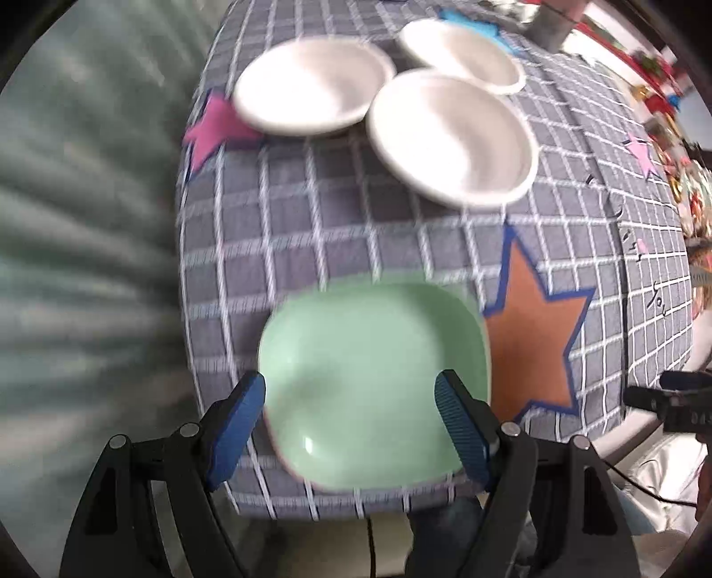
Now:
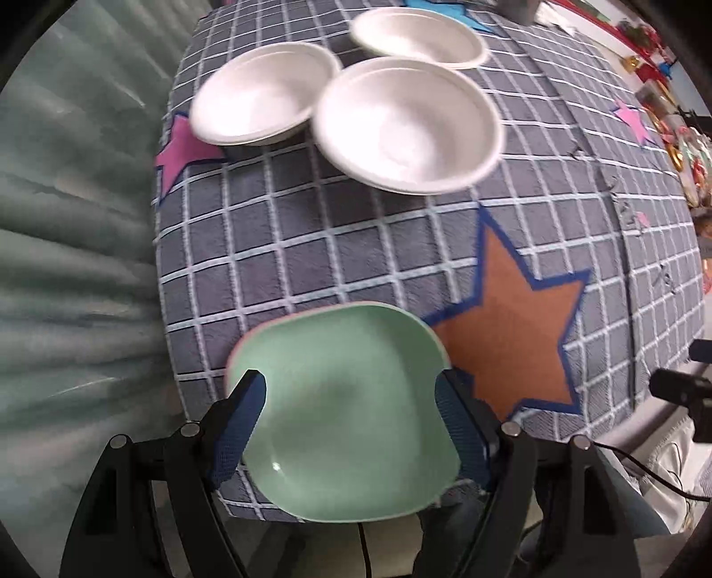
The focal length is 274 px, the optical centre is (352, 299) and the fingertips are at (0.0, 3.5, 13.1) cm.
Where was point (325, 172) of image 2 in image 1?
[367, 171]
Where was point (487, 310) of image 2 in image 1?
[506, 316]
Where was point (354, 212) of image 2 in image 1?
[395, 212]
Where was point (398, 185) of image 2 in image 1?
[438, 192]
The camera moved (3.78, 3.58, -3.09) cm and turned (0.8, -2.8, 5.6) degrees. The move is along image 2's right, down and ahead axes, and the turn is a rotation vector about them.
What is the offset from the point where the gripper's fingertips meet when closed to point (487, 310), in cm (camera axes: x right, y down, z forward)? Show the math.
In image 1: (506, 316)
Lens distortion: too large to triangulate
Estimated depth ≈ 22.6 cm
Right of the camera ≈ 12.1 cm
Down from the camera ≈ 1.0 cm
Offset = (right, down, depth) - fingertips = (12.1, 1.0, 22.6) - (0.0, 3.5, 13.1) = (12.1, -2.5, 9.5) cm
Between the fingers? no
